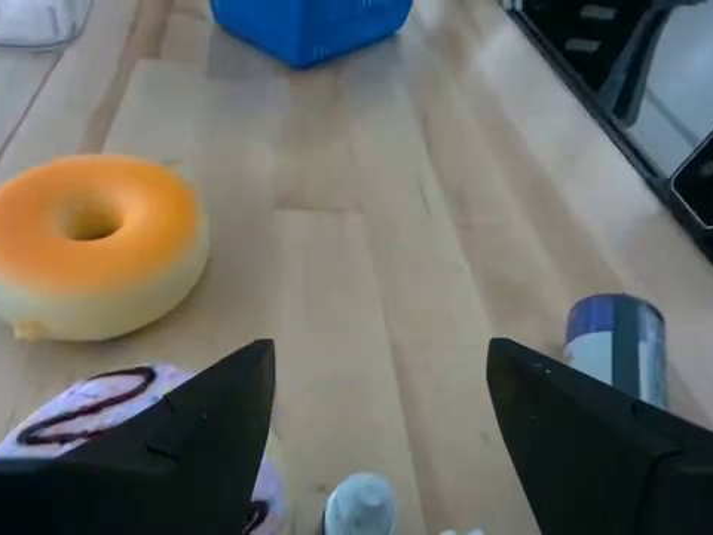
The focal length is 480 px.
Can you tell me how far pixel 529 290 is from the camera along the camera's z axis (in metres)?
0.224

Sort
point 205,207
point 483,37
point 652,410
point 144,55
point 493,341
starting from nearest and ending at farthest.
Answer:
point 652,410, point 493,341, point 205,207, point 144,55, point 483,37

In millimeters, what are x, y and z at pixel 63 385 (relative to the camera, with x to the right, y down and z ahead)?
(-98, 39, 156)

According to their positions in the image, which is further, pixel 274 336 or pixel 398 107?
pixel 398 107

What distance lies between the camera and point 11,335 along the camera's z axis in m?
0.164

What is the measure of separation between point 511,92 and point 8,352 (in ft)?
1.137

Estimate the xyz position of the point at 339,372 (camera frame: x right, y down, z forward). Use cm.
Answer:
(-0.6, 3.9, 17.8)

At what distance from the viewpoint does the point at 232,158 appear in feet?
0.825

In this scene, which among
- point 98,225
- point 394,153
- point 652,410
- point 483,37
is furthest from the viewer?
point 483,37

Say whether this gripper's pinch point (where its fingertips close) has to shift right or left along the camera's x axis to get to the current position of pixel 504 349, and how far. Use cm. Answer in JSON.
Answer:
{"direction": "right", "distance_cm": 2.4}

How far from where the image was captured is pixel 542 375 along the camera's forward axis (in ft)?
0.280

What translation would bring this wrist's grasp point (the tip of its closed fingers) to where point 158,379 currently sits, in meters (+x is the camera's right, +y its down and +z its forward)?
(-0.063, 0.012, 0.024)

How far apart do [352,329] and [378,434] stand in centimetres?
4.4

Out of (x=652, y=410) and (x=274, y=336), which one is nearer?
(x=652, y=410)

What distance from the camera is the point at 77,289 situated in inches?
5.90

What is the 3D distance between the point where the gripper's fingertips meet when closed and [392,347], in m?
0.081

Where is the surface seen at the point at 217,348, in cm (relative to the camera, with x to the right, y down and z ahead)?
(-5.1, 3.0, 17.5)

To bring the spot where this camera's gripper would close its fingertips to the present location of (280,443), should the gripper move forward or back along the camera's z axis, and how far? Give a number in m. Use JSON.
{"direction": "forward", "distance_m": 0.046}

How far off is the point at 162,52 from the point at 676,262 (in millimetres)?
333

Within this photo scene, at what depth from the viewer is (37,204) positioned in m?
0.170

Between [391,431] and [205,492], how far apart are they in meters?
0.110

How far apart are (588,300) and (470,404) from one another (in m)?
0.062

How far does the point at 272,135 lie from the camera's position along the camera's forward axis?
271mm

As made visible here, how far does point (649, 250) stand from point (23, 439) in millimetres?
284

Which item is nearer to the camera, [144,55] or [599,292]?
[599,292]

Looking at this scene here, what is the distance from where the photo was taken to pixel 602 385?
3.21 inches

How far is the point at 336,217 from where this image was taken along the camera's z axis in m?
0.235
